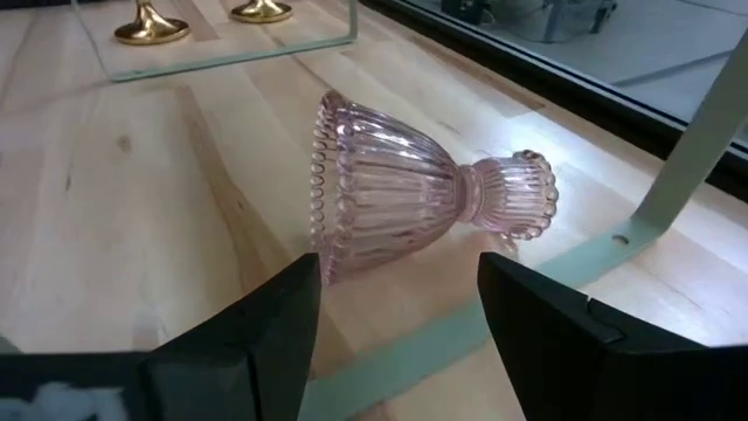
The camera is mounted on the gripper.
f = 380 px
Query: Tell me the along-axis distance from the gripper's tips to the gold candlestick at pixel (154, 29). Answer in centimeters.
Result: 29.9 centimeters in the pointing direction.
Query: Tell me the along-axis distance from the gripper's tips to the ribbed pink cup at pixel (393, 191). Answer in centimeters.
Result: 2.6 centimeters in the pointing direction.
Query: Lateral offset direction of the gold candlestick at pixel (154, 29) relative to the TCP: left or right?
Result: Should be left.
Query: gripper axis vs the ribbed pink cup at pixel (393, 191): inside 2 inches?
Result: Yes
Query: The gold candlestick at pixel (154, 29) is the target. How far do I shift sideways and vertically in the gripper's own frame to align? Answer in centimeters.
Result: Go 21.8 centimeters left and 8.8 centimeters up.
